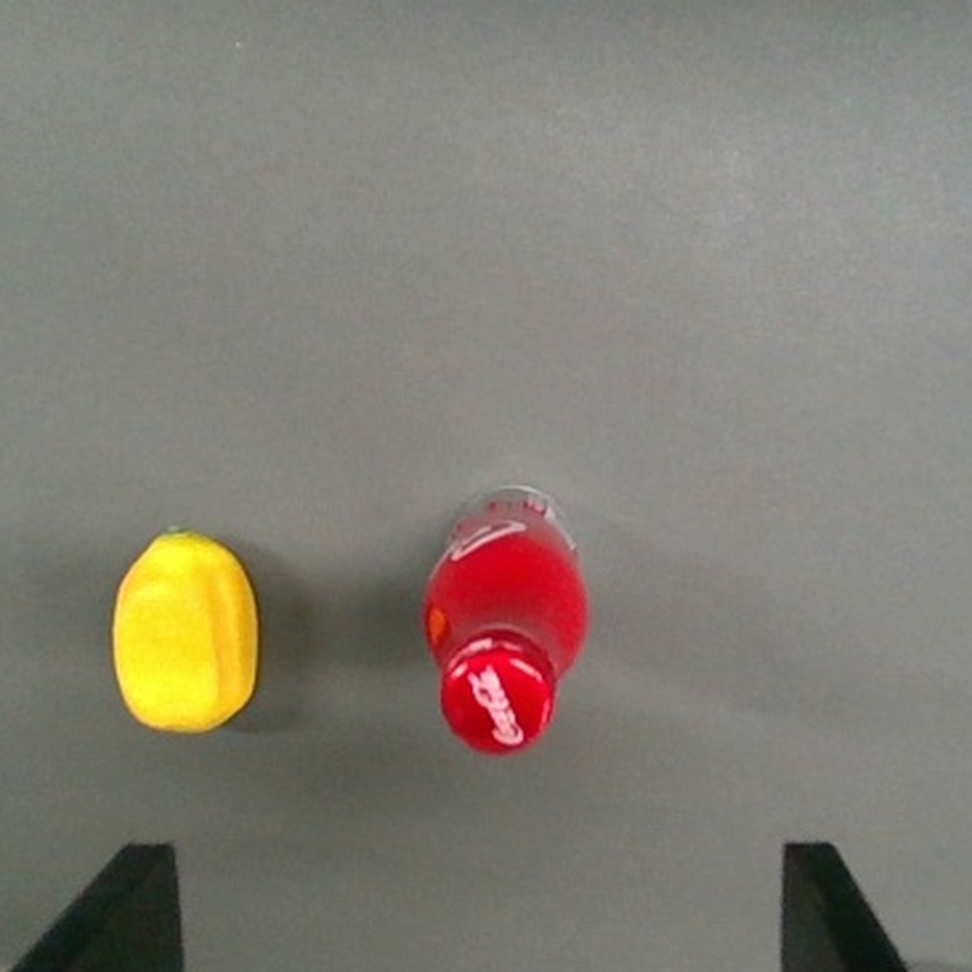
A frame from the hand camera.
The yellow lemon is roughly 53 mm across.
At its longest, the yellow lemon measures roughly 75 mm.
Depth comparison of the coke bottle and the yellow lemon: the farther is the yellow lemon.
